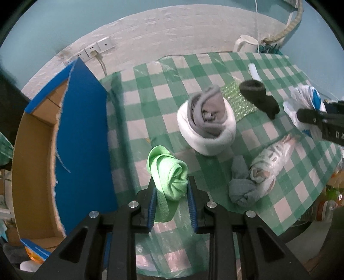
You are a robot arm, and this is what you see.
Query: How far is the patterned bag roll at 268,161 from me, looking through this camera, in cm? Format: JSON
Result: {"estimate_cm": 13.6}
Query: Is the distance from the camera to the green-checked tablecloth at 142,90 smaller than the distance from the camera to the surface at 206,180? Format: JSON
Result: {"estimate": false}
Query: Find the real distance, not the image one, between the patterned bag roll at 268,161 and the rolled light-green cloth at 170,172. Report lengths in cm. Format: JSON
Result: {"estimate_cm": 13.3}
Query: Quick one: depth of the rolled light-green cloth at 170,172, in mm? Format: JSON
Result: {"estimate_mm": 101}
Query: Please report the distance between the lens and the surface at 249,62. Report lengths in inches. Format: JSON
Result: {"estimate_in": 9.7}
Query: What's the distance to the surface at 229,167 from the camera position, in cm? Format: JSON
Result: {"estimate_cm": 18.7}
